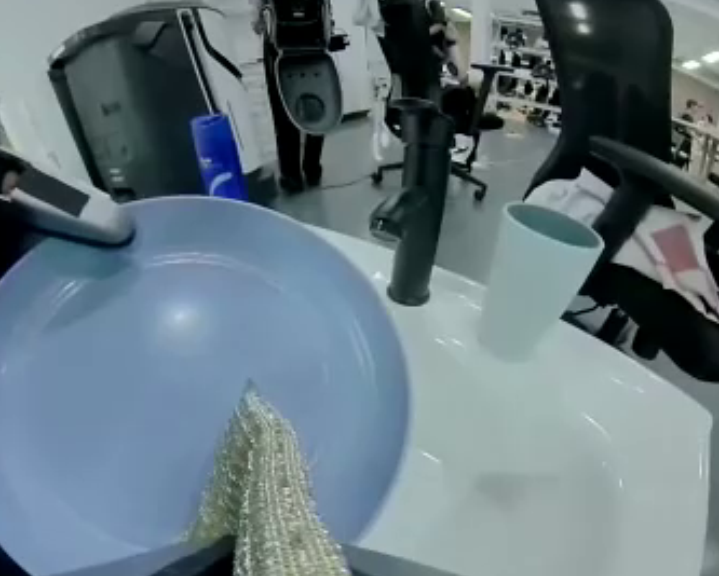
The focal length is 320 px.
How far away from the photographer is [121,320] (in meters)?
0.166

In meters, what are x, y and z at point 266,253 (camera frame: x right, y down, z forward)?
(-0.061, -0.025, 0.220)

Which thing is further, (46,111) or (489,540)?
(46,111)

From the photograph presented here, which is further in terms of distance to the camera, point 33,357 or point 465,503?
point 465,503

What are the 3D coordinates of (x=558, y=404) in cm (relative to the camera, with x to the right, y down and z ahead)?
(17.6, 8.9, 26.4)

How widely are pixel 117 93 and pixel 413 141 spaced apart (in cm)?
127.4

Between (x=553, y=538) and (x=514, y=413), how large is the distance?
0.103 m

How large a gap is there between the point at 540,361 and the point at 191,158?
139.7 cm

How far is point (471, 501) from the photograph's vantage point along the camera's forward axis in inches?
7.88

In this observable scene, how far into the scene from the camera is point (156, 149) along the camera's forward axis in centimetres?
110.9

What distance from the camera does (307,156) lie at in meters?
2.232

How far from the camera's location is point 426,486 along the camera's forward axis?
20.9 centimetres

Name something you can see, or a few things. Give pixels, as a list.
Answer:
- scrubber (277, 574)
- plate (139, 363)

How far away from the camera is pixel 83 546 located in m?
0.083

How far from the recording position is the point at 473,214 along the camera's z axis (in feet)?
5.816

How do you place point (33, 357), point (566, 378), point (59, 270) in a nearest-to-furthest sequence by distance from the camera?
point (33, 357) < point (59, 270) < point (566, 378)

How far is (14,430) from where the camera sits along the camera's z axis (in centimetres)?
9.7

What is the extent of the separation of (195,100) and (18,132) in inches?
31.40
